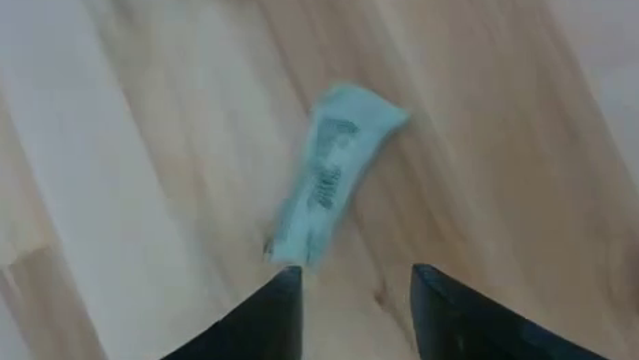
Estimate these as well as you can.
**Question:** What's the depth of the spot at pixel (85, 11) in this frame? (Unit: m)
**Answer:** 0.157m

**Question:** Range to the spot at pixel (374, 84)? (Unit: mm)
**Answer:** 138mm

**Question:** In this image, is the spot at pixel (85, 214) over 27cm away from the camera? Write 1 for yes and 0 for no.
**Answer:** 0

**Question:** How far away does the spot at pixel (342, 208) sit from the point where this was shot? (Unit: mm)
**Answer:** 132mm

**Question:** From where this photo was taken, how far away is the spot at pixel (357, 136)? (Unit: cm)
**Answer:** 13.2cm

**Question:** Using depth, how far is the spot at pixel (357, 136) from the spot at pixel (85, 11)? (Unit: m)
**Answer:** 0.106m

